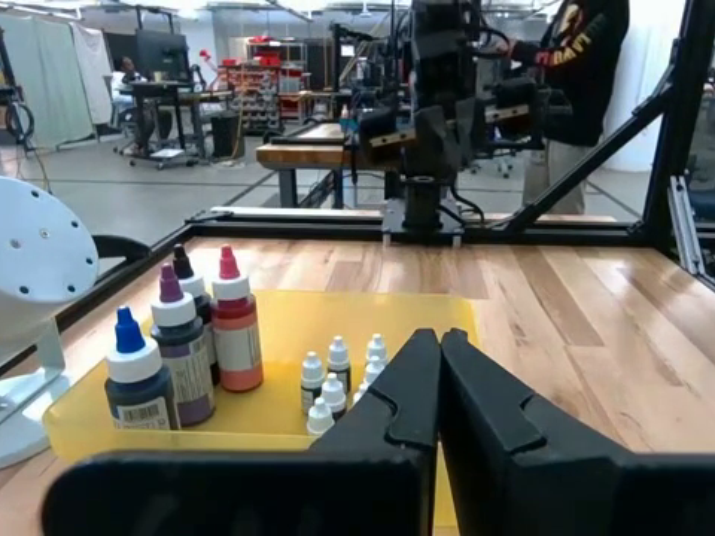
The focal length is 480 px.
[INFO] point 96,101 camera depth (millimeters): 4583
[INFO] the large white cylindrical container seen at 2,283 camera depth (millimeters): 297
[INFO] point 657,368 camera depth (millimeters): 409
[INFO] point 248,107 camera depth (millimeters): 4587
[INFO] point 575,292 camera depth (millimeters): 565
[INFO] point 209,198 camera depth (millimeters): 3593
